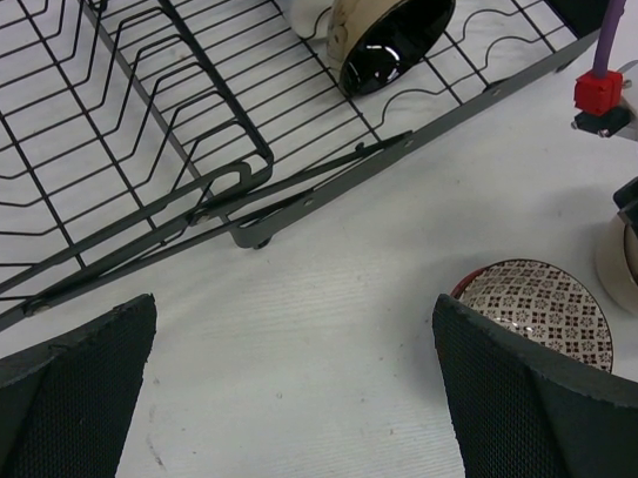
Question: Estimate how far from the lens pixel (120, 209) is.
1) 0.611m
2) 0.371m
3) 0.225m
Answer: 2) 0.371m

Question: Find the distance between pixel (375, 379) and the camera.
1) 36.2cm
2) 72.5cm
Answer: 1) 36.2cm

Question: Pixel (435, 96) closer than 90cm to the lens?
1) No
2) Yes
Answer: 2) Yes

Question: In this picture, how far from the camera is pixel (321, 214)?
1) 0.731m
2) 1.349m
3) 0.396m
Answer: 3) 0.396m

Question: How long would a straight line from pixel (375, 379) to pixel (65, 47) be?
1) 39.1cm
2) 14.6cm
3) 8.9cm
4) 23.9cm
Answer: 1) 39.1cm

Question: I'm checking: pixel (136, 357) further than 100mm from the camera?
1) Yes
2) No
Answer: 1) Yes

